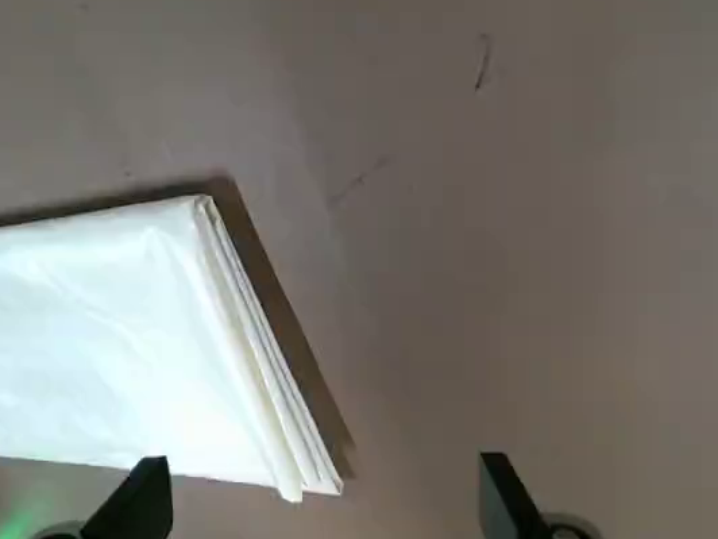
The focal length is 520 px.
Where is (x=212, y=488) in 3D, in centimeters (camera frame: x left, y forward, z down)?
(12.8, 45.3, 19.1)

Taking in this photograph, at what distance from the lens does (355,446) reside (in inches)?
14.03

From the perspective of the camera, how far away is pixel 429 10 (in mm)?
191

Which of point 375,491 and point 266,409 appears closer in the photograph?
point 266,409

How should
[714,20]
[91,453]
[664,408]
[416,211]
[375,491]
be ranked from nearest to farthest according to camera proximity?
[714,20], [416,211], [664,408], [375,491], [91,453]

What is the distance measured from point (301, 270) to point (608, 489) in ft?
0.725

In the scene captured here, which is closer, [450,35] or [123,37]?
[450,35]

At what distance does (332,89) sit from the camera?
220 millimetres

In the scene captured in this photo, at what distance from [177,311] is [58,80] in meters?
0.140

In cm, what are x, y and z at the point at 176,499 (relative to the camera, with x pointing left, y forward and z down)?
(17.2, 48.6, 21.6)

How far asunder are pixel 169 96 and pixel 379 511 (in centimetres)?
32.0

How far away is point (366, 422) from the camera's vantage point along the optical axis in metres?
0.339

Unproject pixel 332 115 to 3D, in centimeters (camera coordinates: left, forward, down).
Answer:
(1.1, 22.6, -6.6)

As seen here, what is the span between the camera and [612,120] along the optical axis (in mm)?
194

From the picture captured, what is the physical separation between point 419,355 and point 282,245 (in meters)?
0.097

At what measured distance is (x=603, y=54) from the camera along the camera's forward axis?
183 millimetres

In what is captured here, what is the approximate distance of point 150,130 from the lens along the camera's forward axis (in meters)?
0.259

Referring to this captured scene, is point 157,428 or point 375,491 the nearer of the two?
point 375,491

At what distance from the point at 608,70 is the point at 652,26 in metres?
0.018

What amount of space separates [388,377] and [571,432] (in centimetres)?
10.6

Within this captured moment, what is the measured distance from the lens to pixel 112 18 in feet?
0.757

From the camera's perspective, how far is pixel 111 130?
26.7 cm

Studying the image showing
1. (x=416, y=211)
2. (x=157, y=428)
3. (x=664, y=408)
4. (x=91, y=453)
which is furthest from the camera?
(x=91, y=453)
